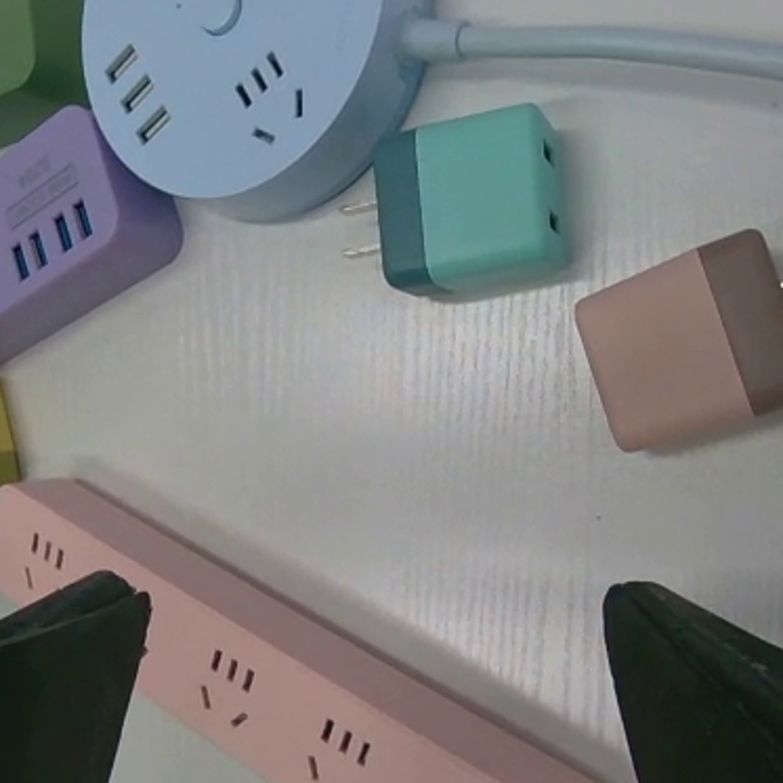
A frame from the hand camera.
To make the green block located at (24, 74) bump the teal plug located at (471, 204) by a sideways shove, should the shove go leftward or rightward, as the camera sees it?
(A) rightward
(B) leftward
A
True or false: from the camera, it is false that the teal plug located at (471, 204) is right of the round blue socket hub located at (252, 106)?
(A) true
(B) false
B
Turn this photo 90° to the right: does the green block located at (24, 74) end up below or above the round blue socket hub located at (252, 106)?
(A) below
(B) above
B
